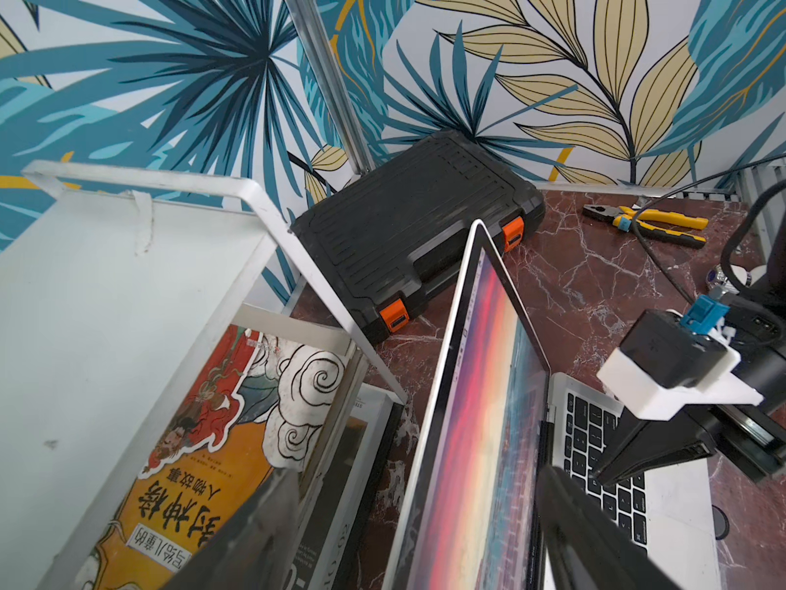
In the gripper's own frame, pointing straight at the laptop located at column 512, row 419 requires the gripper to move down.
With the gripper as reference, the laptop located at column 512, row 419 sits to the right.
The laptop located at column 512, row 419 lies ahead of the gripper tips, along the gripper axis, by 10.4 cm.
